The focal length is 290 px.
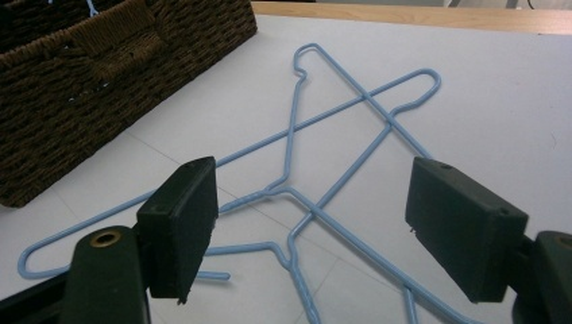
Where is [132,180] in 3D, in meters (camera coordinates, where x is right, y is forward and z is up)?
(-0.145, 0.277, -0.018)

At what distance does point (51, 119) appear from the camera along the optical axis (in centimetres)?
28.2

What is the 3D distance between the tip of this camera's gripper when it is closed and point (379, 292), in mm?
93

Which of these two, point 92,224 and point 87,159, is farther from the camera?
point 87,159

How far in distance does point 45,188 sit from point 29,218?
0.034m

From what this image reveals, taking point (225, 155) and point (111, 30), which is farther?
point (111, 30)

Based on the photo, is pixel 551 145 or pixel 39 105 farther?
pixel 39 105

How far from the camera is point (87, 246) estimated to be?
62 mm

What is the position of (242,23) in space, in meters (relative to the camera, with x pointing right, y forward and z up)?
(-0.061, 0.411, 0.194)

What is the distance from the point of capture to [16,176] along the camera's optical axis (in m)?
0.275

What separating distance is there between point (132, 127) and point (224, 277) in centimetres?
23.7

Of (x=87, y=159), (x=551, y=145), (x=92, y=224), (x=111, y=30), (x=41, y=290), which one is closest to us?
(x=41, y=290)

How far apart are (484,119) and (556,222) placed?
92mm

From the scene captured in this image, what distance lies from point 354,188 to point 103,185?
236 millimetres

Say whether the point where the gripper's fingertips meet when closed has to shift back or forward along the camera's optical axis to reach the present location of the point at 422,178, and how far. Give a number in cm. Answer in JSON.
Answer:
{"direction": "back", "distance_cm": 2.1}

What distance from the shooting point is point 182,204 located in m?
0.071

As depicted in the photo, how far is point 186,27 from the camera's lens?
353 millimetres

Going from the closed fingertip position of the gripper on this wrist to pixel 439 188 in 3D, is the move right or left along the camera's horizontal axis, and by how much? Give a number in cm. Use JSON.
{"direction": "right", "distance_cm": 3.5}

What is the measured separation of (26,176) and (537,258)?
0.374 m

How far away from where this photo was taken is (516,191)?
182 mm

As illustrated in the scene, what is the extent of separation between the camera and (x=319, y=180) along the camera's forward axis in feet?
0.740

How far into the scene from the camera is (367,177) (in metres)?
0.217

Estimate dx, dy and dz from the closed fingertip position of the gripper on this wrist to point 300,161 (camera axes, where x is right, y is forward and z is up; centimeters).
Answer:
(0.3, 13.2, 0.7)

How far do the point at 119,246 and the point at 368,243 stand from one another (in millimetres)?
152

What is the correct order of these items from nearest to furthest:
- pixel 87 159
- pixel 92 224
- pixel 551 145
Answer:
pixel 551 145
pixel 92 224
pixel 87 159

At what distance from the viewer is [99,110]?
0.312 metres

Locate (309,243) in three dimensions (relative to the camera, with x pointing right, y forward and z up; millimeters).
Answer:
(16, 192, -54)
